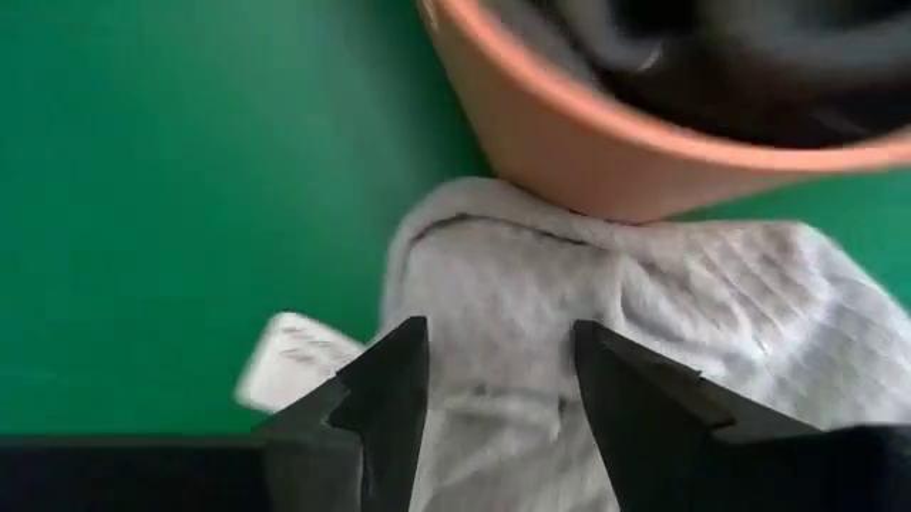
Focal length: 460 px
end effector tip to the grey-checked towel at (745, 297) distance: 0.075 metres
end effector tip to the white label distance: 0.093 metres
